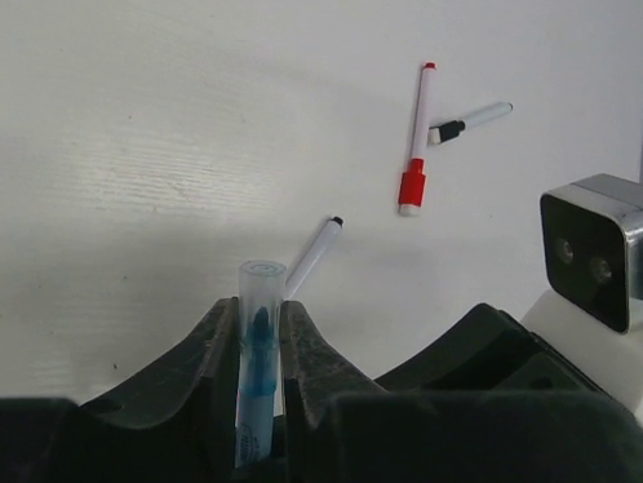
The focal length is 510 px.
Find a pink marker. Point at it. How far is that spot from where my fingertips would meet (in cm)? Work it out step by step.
Where the fingertips would meet: pixel (260, 309), depth ~ 14.9 cm
Pink marker: pixel (412, 189), depth ~ 35.5 cm
Ahead = object depth - fingertip depth = 35.5 - 14.9 = 20.6 cm
Right of the fingertips ~ 9.9 cm
Down from the fingertips ~ -6.2 cm
Distance = sqrt(ahead**2 + right**2 + down**2) = sqrt(20.6**2 + 9.9**2 + (-6.2)**2) = 23.7 cm
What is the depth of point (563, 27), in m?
0.471
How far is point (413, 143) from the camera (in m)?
0.360
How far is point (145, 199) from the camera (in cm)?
25.5
